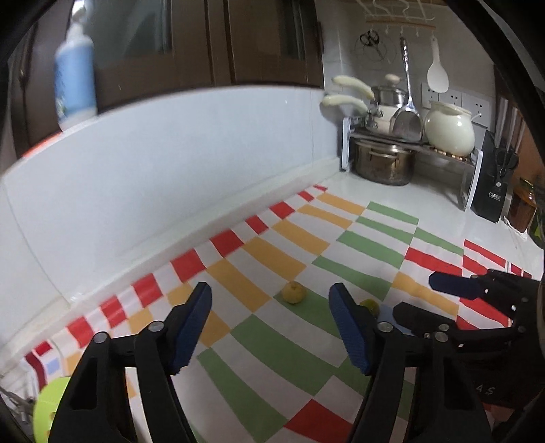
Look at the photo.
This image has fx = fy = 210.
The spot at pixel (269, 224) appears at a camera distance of 38.0cm.
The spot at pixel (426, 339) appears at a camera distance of 6.1cm.
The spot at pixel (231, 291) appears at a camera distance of 26.1cm.
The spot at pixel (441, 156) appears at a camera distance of 36.1cm.
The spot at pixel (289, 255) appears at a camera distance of 31.1cm.
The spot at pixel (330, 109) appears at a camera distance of 48.2cm.
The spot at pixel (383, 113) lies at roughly 43.1cm from the camera.
